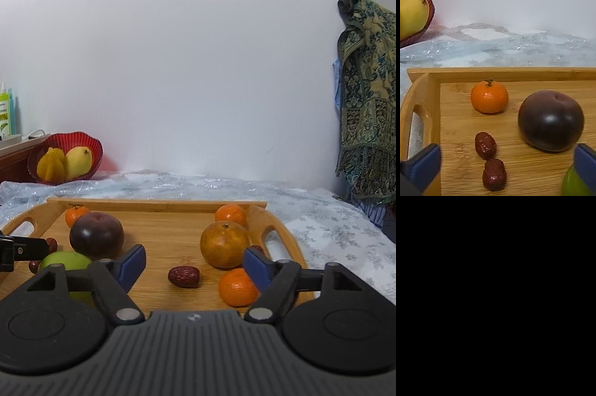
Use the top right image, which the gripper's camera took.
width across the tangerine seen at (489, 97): 1.6 inches.
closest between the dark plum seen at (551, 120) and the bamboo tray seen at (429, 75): The dark plum.
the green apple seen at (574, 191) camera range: 6.4 inches.
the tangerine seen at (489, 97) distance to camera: 10.5 inches.
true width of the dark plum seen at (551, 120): 2.5 inches.
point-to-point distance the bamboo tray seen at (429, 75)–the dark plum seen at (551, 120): 6.5 inches.
